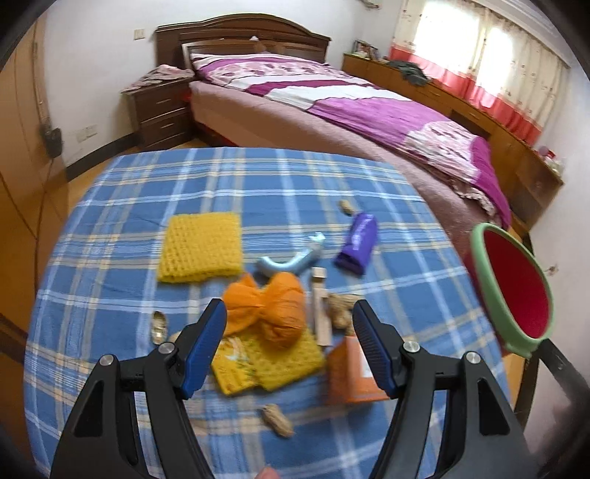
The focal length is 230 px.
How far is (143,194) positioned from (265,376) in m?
0.274

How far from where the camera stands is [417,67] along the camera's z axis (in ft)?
6.561

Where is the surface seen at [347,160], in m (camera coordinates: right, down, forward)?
(0.102, -0.154, 0.391)

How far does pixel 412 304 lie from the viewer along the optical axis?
209 millimetres

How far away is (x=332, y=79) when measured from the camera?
148.7 cm

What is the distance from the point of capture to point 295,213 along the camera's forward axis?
273 millimetres

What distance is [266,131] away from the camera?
95.6 cm

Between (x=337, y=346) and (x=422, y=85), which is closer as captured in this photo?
(x=337, y=346)

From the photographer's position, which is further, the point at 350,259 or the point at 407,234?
the point at 407,234

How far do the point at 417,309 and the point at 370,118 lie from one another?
31.71 inches

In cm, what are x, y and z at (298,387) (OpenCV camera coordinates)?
(0.4, 11.0, 14.8)

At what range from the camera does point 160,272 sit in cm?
18.1

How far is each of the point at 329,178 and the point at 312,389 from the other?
288mm

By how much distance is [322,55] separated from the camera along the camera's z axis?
2.070 m

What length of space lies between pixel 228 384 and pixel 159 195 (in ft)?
0.816

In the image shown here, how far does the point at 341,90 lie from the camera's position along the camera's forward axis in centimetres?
118.3

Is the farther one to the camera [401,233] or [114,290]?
[401,233]

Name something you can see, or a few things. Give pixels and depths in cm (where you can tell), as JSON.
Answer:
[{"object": "orange box", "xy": [350, 372], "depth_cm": 11.6}, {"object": "orange bag", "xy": [273, 310], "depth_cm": 15.0}, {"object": "yellow knitted cloth", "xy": [291, 357], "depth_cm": 14.9}, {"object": "wooden stick", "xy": [320, 313], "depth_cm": 18.2}, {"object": "light blue tube", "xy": [294, 266]}, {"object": "blue checked tablecloth", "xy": [258, 177], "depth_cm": 31.2}]
